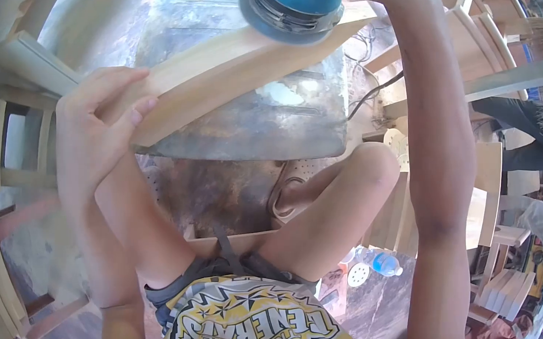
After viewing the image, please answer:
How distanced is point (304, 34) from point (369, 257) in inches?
34.65

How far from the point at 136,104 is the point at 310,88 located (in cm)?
35.6

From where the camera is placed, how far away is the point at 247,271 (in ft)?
1.454

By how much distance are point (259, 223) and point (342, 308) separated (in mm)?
567

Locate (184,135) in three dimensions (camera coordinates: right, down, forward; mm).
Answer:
(-158, -61, 386)

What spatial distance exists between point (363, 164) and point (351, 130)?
555 mm

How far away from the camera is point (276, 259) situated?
453 millimetres

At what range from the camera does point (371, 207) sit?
352mm

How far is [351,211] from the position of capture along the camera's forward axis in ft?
1.185

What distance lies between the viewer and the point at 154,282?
1.213 ft

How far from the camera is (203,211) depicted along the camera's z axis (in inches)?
28.71

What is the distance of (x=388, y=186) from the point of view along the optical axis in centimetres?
34.5

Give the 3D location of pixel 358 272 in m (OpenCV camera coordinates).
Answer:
(0.375, 0.456, 0.868)

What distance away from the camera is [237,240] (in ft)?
1.827

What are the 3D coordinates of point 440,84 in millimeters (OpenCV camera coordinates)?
(117, -59, 117)

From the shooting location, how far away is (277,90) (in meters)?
0.428

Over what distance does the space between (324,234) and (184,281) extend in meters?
0.289

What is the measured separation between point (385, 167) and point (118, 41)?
0.948 meters
